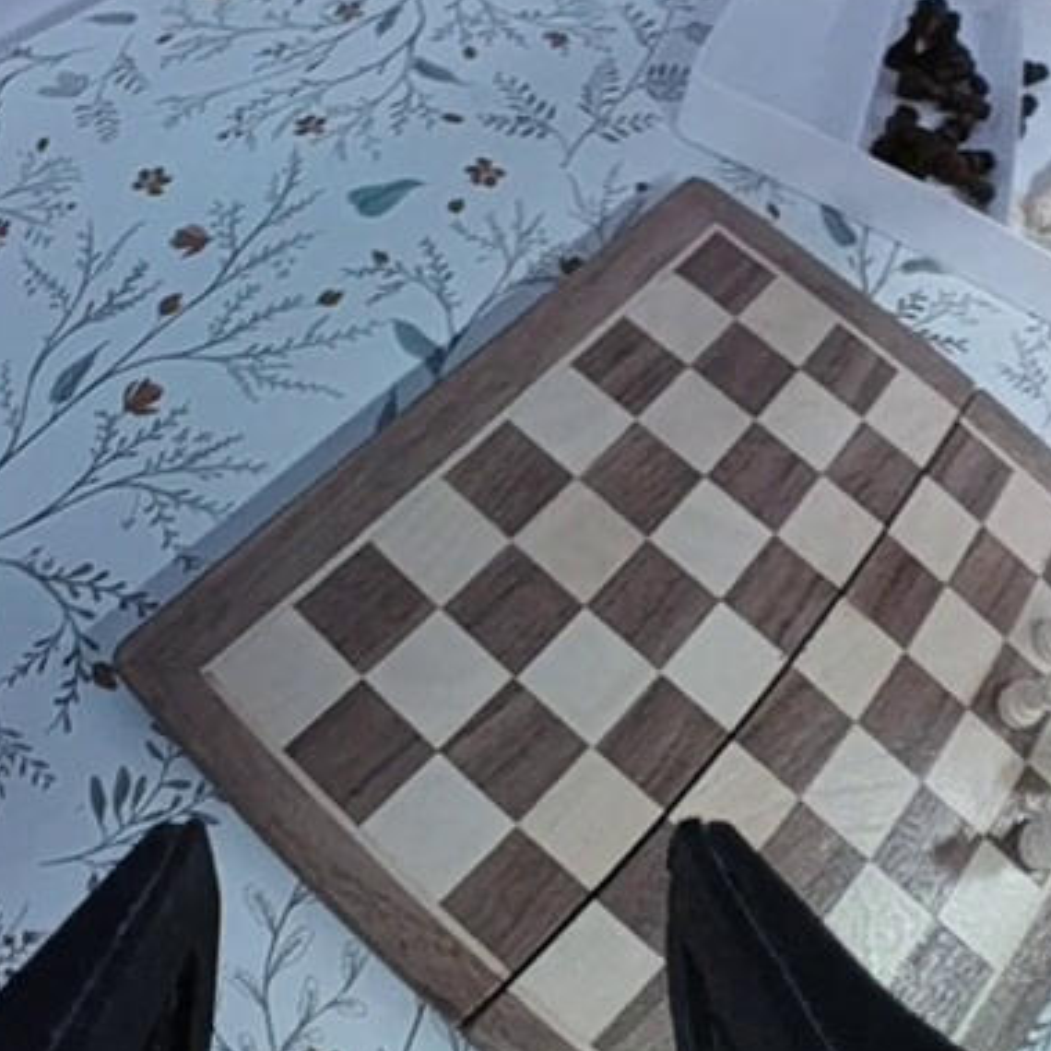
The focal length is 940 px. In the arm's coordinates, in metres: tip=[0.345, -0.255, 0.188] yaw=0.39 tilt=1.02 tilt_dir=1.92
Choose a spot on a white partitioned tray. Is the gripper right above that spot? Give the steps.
White partitioned tray: at (789, 87)
Going straight down, the gripper lands at: (406, 906)
Error right in the picture: about 0.189 m
Error up in the picture: about 0.363 m
Picture right, in the arm's axes = (cos(yaw), sin(yaw)) = (cos(0.39), sin(0.39)) = (0.925, 0.380)
Picture up, in the arm's axes = (-sin(yaw), cos(yaw)) = (-0.380, 0.925)
Move = error right * picture right + error up * picture up = 0.189 * (0.925, 0.380) + 0.363 * (-0.380, 0.925) = (0.037, 0.408) m
Goal = tip + move = (0.345, -0.255) + (0.037, 0.408) = (0.382, 0.153) m
Distance to move = sqrt(0.037^2 + 0.408^2) = 0.410 m
Lined up (within 0.02 m)? 0.410 >= 0.02, so no
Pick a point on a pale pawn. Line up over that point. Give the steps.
Pale pawn: at (1030, 701)
Going straight down, the gripper lands at: (406, 906)
Error right in the picture: about 0.194 m
Error up in the picture: about 0.044 m
Picture right, in the arm's axes = (cos(yaw), sin(yaw)) = (cos(0.39), sin(0.39)) = (0.925, 0.380)
Picture up, in the arm's axes = (-sin(yaw), cos(yaw)) = (-0.380, 0.925)
Move = error right * picture right + error up * picture up = 0.194 * (0.925, 0.380) + 0.044 * (-0.380, 0.925) = (0.163, 0.114) m
Goal = tip + move = (0.345, -0.255) + (0.163, 0.114) = (0.508, -0.141) m
Distance to move = sqrt(0.163^2 + 0.114^2) = 0.199 m
Lined up already (within 0.02 m)? 0.199 >= 0.02, so no
